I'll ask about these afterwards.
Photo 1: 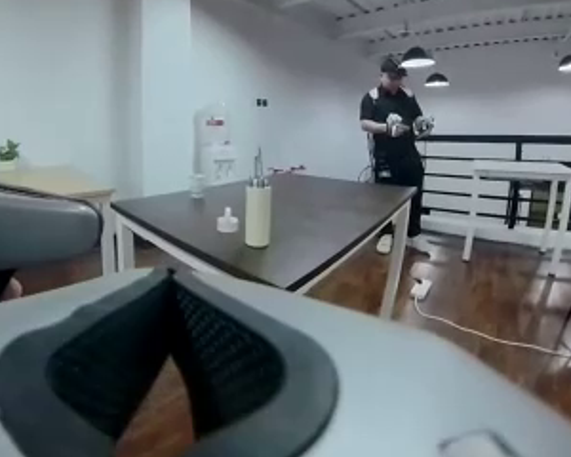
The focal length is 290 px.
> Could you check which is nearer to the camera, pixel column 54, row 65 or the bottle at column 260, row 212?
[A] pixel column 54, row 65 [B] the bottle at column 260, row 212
B
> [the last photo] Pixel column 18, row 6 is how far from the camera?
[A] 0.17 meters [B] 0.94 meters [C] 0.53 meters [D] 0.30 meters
B
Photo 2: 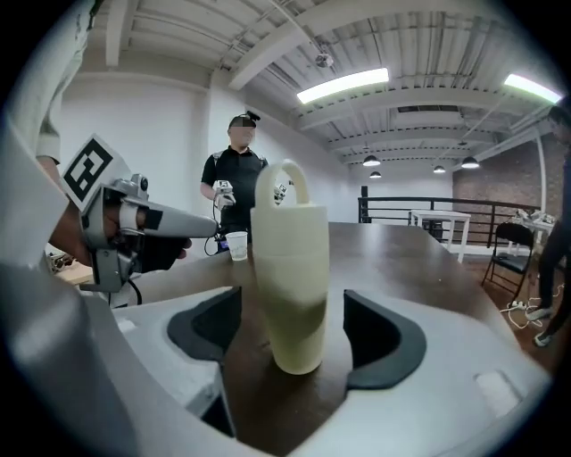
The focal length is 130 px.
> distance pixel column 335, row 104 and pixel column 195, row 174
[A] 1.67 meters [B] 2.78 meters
B
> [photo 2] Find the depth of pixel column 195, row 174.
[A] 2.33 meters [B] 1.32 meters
B
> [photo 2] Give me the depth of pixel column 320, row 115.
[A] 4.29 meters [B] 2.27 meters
B
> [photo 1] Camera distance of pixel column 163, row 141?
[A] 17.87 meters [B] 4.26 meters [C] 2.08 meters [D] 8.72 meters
C
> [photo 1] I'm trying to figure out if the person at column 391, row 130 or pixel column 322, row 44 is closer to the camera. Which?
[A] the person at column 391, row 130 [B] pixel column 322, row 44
A
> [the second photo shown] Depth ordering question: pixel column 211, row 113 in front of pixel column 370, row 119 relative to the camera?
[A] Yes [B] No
A
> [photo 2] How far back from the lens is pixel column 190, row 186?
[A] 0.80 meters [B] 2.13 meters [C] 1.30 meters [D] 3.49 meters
C
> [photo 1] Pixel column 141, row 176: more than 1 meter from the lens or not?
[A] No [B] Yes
B
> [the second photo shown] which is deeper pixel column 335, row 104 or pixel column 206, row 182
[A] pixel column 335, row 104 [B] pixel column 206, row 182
A
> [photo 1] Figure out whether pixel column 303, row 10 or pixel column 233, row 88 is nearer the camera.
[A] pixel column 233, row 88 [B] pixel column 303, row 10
A
